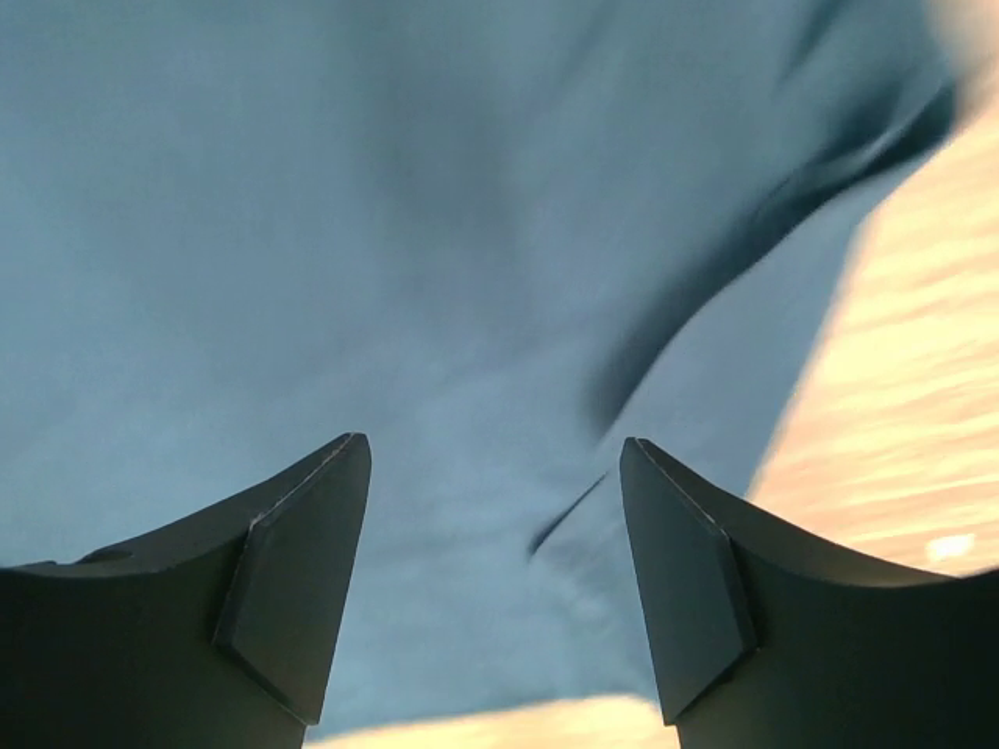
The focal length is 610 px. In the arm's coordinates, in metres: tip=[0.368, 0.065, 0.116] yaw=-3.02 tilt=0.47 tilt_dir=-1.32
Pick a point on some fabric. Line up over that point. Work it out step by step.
Fabric: at (508, 237)
Where the gripper would land: (512, 318)
Error right in the image ≈ -0.002 m
Error up in the image ≈ 0.031 m
Image right, in the arm's axes = (cos(yaw), sin(yaw)) = (cos(-3.02), sin(-3.02)) = (-0.993, -0.121)
Image up, in the arm's axes = (-sin(yaw), cos(yaw)) = (0.121, -0.993)
Move = error right × image right + error up × image up = -0.002 × (-0.993, -0.121) + 0.031 × (0.121, -0.993) = (0.006, -0.031) m
New position = tip + move = (0.368, 0.065) + (0.006, -0.031) = (0.374, 0.034) m
Distance to move = √(0.006² + (-0.031)²) = 0.032 m
Lined up before moving (within 0.02 m)? 0.032 ≥ 0.02, so no
